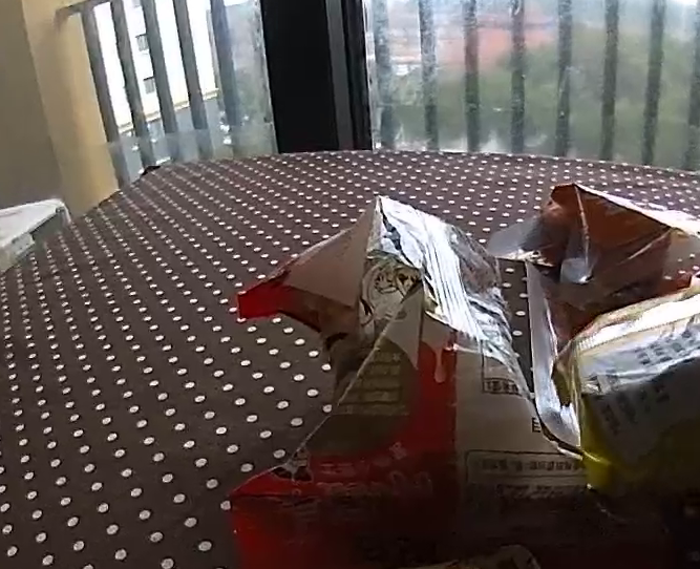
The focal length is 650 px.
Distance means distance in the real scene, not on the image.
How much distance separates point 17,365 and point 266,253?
0.144 m

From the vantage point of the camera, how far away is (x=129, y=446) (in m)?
0.216

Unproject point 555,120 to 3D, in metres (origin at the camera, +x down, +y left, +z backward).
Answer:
(-0.191, -0.218, -0.685)

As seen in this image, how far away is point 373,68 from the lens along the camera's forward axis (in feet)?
2.327

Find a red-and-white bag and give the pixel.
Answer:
(416,400)

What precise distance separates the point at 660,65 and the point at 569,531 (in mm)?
636

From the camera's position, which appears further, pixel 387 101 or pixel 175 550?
pixel 387 101

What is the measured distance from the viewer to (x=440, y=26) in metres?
0.669

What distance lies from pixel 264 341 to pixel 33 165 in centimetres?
240.9

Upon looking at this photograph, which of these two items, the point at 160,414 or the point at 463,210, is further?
the point at 463,210

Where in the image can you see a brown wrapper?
[615, 232]

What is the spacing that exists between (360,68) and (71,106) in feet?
6.370

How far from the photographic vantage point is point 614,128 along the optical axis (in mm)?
669

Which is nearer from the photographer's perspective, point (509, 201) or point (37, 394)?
point (37, 394)

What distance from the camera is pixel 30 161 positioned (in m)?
2.291

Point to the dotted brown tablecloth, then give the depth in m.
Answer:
(6, 400), 0.258 m

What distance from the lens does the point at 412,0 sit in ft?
2.170

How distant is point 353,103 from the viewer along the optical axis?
2.332 ft

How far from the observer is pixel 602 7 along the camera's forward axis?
61.0cm

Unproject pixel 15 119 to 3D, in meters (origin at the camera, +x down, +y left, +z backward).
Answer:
(-0.707, 1.269, -2.215)
